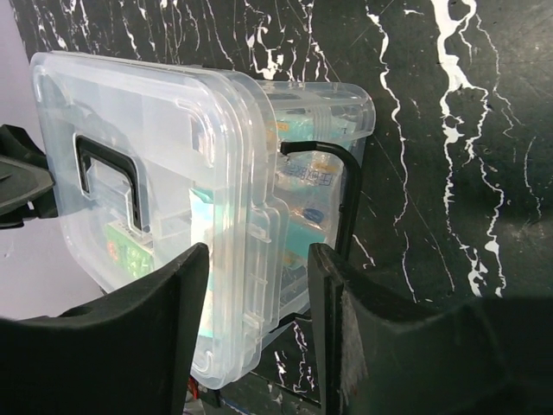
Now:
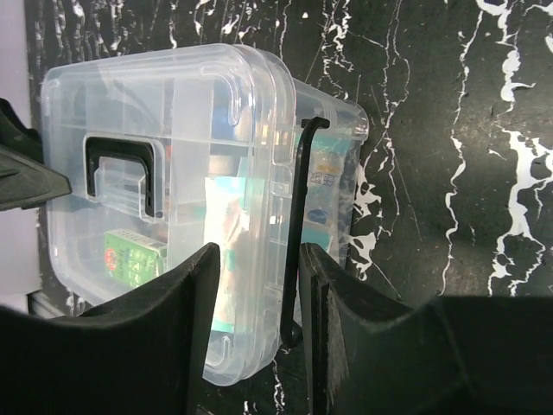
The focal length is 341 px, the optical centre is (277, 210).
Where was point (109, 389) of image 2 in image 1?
on the gripper
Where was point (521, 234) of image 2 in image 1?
[460, 87]
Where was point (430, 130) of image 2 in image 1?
[347, 16]
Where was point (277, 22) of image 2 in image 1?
out of view
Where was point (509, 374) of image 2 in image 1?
on the gripper
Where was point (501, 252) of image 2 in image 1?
[447, 113]
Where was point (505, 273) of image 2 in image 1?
[458, 135]
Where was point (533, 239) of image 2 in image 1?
[474, 87]
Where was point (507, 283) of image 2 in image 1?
[463, 144]
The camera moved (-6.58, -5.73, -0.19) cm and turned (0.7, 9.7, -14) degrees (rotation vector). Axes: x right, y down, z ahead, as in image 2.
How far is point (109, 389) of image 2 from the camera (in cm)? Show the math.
Same point in image 1: it moves with the camera, so can't triangulate
Estimated depth ≈ 5.4 cm
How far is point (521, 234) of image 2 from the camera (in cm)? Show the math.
Same point in image 1: (460, 87)
Lens distortion: small
Corrected for the turn = (460, 87) rotated by (-0.7, -9.7, 14) degrees = (412, 138)
Shift in x = 412 - 521 = -109 px
Pixels from centre = 412 - 277 = 135 px
Depth = (focal length × move right - pixels from centre × move ahead) / shift = (341 × (-6.58) - 135 × (-0.19)) / (-109) = (-2243.78 - (-25.65)) / (-109) = -2218.13 / (-109) = 20.3 cm
